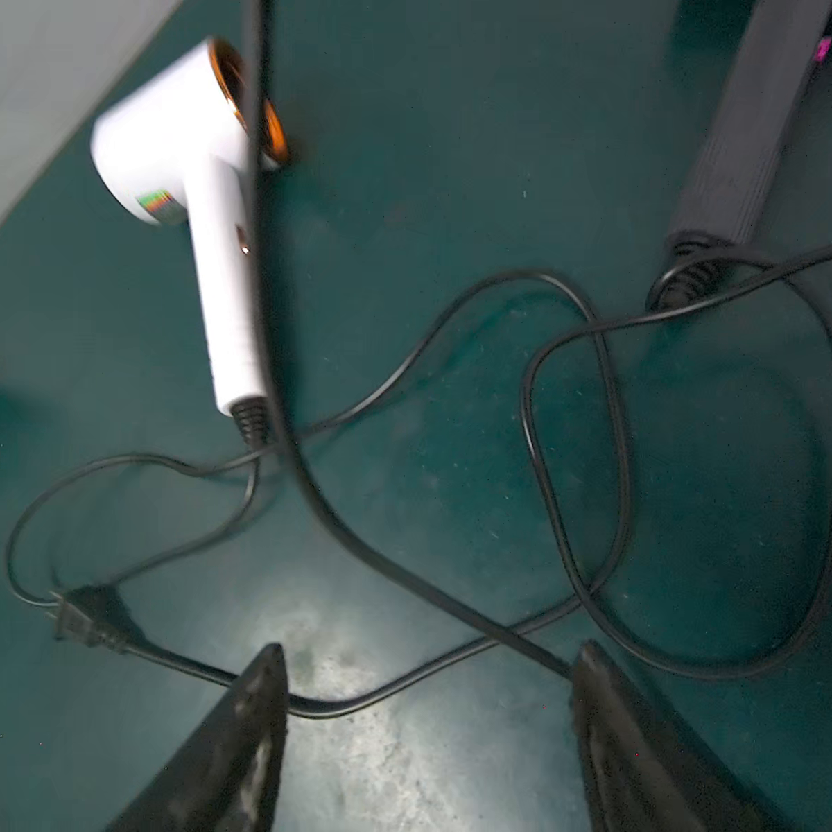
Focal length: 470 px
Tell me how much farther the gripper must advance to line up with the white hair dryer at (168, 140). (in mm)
290 millimeters more.
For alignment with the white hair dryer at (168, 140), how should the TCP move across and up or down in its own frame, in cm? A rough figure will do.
It's 17 centimeters left and 10 centimeters up.
